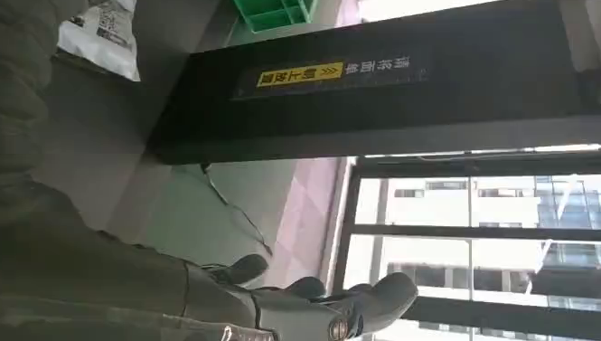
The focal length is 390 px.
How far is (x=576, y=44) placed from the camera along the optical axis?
301 millimetres

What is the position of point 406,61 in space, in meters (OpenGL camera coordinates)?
(0.097, 0.100, -0.357)

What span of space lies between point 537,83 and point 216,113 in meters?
0.295

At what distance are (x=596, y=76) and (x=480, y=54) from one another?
0.283ft

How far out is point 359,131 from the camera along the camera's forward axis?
1.096ft

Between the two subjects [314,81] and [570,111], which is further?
[314,81]

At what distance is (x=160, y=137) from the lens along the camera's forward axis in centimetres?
42.9

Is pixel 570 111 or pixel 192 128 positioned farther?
pixel 192 128

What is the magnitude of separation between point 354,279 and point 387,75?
9.509 ft

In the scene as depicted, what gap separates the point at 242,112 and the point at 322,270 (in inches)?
100.92

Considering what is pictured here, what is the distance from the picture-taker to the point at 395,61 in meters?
0.361

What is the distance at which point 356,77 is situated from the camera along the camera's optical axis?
1.210ft

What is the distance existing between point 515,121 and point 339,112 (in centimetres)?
14.3

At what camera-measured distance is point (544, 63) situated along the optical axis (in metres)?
0.302

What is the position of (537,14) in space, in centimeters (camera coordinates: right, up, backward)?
(20.5, 13.5, -33.4)

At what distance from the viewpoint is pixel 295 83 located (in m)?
0.396

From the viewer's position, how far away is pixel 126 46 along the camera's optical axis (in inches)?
15.46

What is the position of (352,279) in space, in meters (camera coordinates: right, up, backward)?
(0.411, -0.866, -3.075)

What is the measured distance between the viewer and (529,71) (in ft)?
0.992

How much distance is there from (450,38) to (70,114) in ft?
1.127
